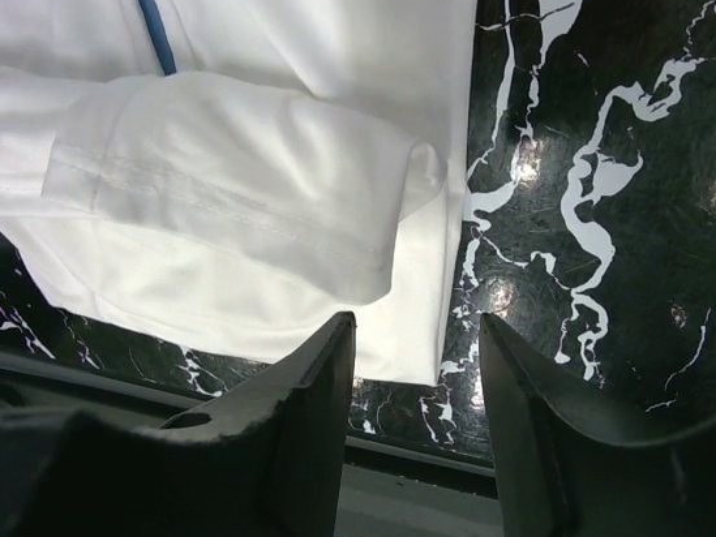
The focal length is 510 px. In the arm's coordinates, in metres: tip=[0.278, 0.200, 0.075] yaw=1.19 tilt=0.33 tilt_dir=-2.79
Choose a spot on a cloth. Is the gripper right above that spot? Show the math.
Cloth: pixel (254, 193)
Where the gripper would land: (448, 228)
Offset right in the picture ~ -0.062 m
Offset up in the picture ~ 0.021 m
Picture right, in the arm's axes = (cos(yaw), sin(yaw)) = (cos(1.19), sin(1.19)) = (0.372, 0.928)
Picture up, in the arm's axes = (-sin(yaw), cos(yaw)) = (-0.928, 0.372)
Move = offset right * picture right + offset up * picture up = -0.062 * (0.372, 0.928) + 0.021 * (-0.928, 0.372) = (-0.043, -0.050) m
Goal = tip + move = (0.278, 0.200) + (-0.043, -0.050) = (0.235, 0.150) m
Distance to move = sqrt((-0.043)**2 + (-0.050)**2) = 0.066 m
Lined up (within 0.02 m)? 0.066 >= 0.02, so no
